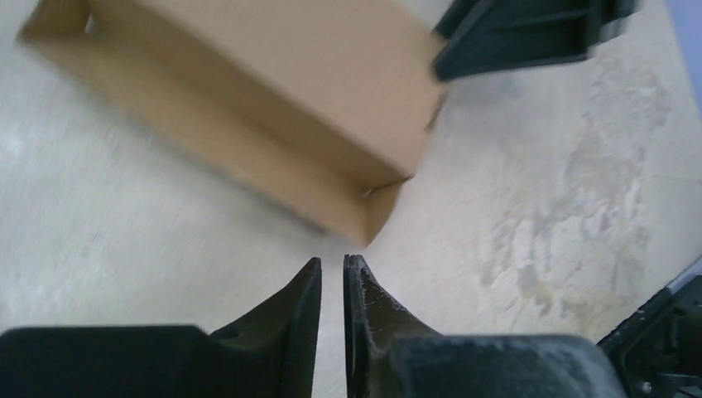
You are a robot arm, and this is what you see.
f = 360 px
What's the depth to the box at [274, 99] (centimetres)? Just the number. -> 17.4
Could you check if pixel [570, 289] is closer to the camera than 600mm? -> yes
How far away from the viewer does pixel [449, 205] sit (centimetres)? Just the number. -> 26.6
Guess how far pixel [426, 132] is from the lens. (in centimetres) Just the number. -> 20.0
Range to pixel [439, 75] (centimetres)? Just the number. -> 20.8
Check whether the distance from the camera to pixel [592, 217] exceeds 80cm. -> no
